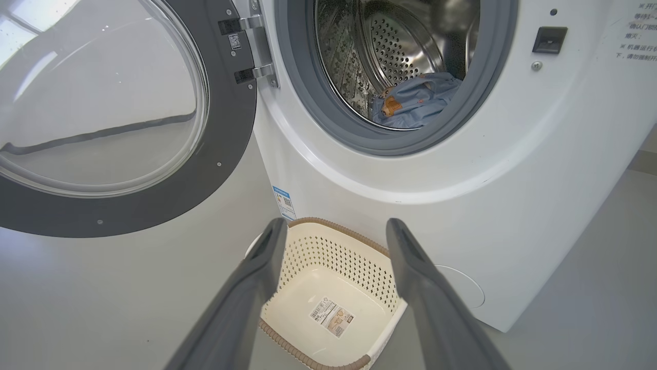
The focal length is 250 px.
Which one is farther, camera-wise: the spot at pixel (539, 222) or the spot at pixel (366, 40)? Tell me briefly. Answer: I think the spot at pixel (366, 40).
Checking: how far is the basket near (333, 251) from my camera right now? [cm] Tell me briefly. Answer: Estimated at 53.8 centimetres.
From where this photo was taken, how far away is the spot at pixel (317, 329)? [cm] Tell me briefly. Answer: Approximately 47.3 centimetres.
